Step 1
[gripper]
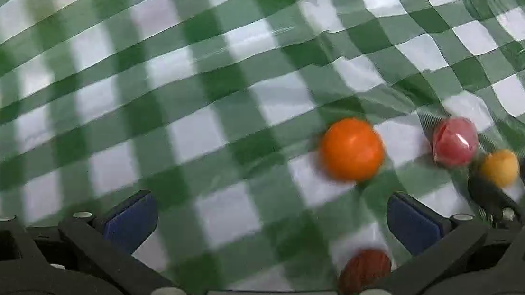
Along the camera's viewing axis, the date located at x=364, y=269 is 166 millimeters out.
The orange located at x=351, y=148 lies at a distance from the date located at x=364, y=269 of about 66 millimeters.
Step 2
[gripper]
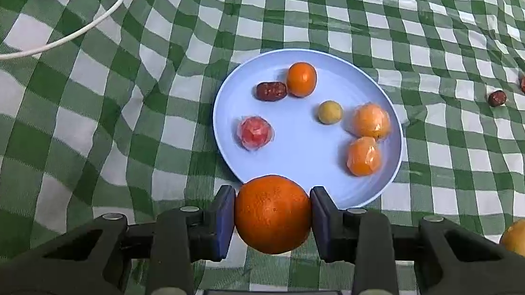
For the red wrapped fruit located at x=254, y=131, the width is 33 millimeters.
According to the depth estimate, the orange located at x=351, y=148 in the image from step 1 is 189 millimeters from the camera.
